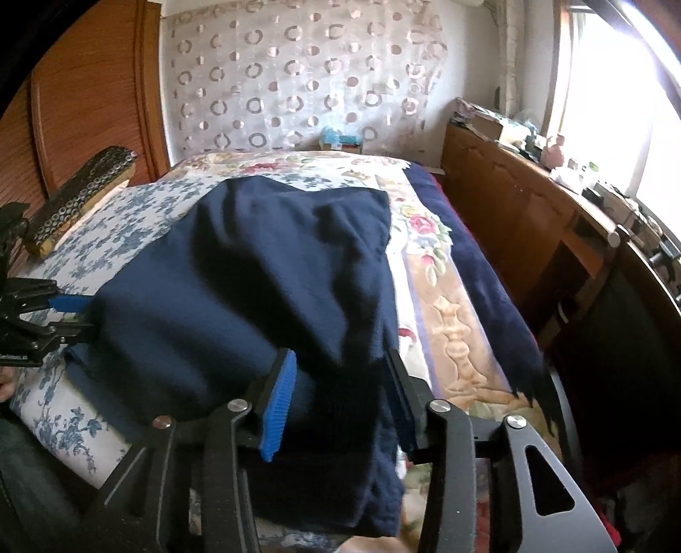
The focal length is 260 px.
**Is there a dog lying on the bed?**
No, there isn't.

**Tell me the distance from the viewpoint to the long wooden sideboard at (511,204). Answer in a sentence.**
The distance from the camera to the long wooden sideboard at (511,204) comes out to 1.15 m.

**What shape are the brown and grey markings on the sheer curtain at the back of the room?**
They are round, with some shaped like rings and some like dots.

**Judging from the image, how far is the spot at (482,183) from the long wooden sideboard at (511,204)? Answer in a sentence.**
A straight line from the spot at (482,183) to the long wooden sideboard at (511,204) would be 0.34 m long.

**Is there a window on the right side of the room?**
Yes, there is.

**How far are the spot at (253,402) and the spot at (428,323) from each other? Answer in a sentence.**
The distance of the spot at (253,402) from the spot at (428,323) is about 0.52 m.

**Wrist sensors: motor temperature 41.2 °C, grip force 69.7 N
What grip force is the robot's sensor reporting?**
69.7 N

